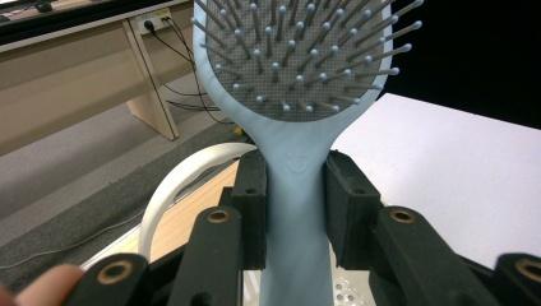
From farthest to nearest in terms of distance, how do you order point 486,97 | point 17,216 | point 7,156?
point 7,156, point 17,216, point 486,97

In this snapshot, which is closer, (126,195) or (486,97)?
(486,97)

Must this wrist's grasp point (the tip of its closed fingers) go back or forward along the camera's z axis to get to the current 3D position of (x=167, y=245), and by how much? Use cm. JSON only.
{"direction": "forward", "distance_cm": 19.3}

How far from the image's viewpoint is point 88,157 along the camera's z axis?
64.64 inches

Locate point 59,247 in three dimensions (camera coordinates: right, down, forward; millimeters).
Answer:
(-888, 398, 1153)

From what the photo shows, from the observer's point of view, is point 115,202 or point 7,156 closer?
point 115,202

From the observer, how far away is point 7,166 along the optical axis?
65.36 inches

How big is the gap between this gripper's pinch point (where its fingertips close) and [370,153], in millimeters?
264

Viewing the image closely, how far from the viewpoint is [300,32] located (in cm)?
8.5

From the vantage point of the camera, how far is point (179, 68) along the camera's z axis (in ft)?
5.050

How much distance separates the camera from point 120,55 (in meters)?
1.303

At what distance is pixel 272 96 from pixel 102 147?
1932 millimetres

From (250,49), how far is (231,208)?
0.050 m

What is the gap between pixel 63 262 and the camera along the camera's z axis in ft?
3.616

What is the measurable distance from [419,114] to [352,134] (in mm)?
112

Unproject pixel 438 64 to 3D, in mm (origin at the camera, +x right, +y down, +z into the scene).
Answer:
(407, -216, 667)

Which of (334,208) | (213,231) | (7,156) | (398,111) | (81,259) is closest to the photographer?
(213,231)

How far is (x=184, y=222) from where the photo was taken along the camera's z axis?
1.084ft

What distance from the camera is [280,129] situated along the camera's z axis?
9.3cm

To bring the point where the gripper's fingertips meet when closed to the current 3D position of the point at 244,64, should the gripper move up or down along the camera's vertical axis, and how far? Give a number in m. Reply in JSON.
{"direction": "up", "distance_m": 0.036}

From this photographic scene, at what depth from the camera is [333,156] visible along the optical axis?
103 millimetres

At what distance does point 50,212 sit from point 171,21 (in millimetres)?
1112

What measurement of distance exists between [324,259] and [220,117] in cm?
180.1

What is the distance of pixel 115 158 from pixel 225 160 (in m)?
1.733

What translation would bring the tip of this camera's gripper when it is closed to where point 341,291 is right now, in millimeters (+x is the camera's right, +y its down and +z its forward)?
(48, 105, 111)

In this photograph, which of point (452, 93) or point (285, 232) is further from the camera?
point (452, 93)

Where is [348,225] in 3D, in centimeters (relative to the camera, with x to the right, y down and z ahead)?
(2.2, 2.0, 7.8)
